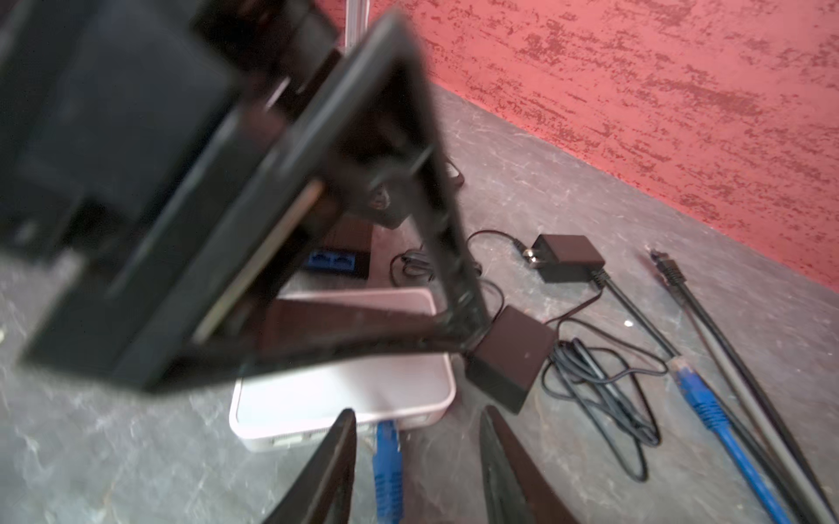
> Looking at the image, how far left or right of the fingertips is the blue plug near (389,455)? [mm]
10 millimetres left
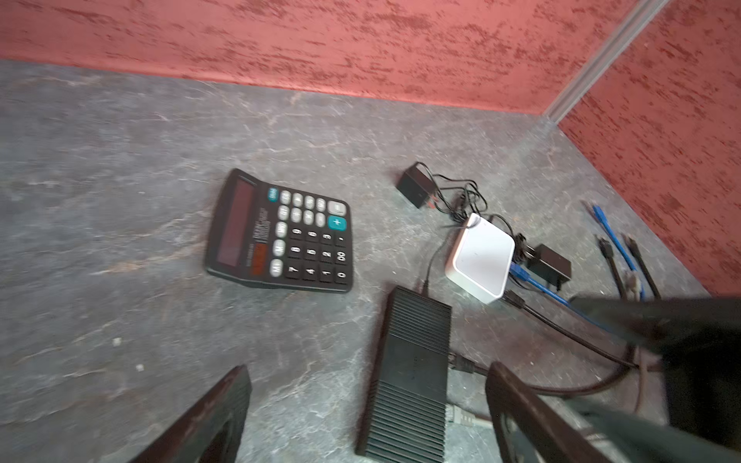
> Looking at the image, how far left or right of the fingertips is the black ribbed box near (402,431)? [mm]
30 millimetres right
